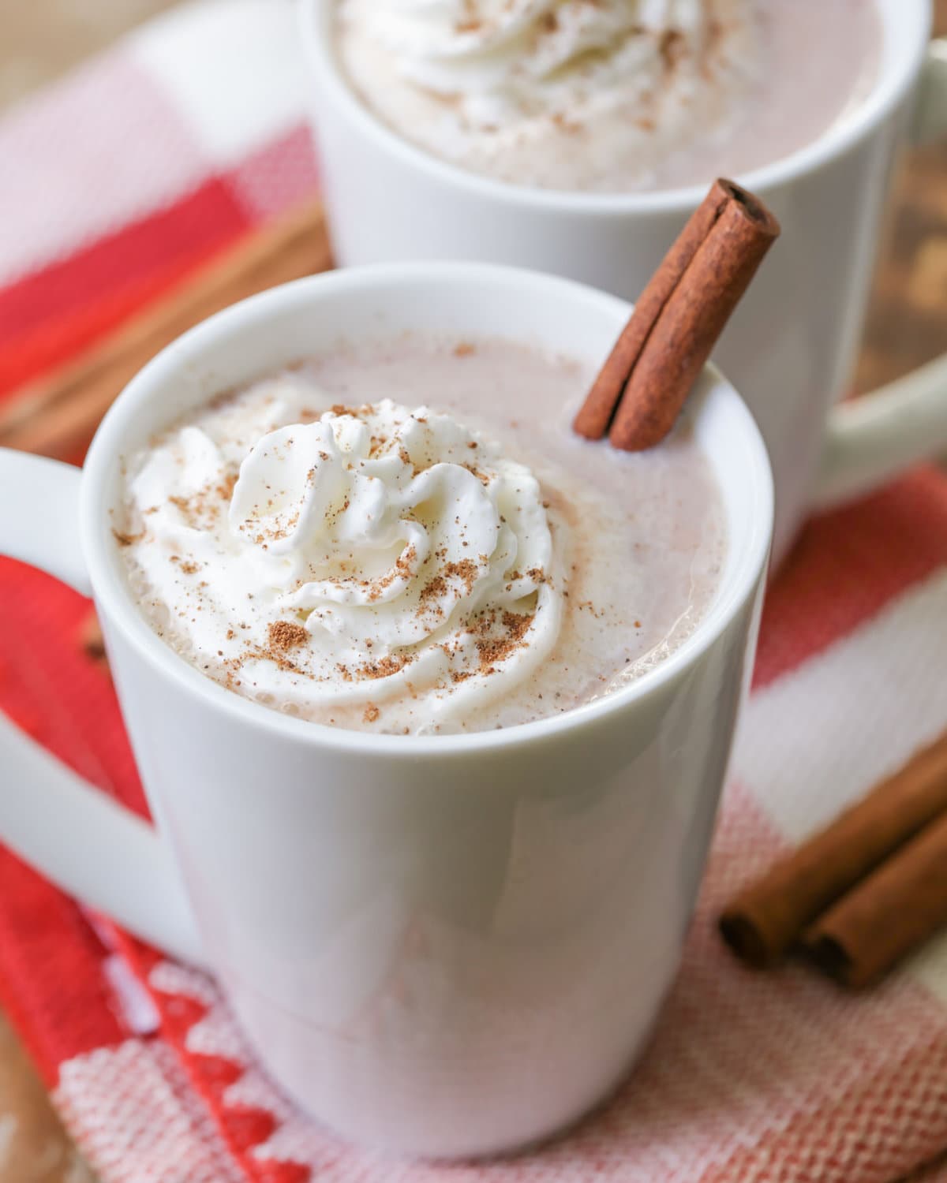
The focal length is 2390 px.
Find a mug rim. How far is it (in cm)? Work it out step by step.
Position in the image: (345, 736)
Opposite edges: (80, 490), (766, 556)
Size in pixels = sqrt((766 - 80)^2 + (556 - 490)^2) = 689 px
Physical size ≈ 8.5 cm
Distance = focal length * physical size / size in pixels = 2390 * 8.5 / 689 = 29.5 cm
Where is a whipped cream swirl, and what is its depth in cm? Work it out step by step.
Position in the image: (350, 560)
Opposite edges: (130, 524), (560, 595)
Size in pixels = sqrt((560 - 130)^2 + (595 - 524)^2) = 436 px
Physical size ≈ 5.4 cm
Distance = focal length * physical size / size in pixels = 2390 * 5.4 / 436 = 29.6 cm
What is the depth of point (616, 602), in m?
0.300
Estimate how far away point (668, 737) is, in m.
0.291
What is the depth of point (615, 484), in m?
0.316
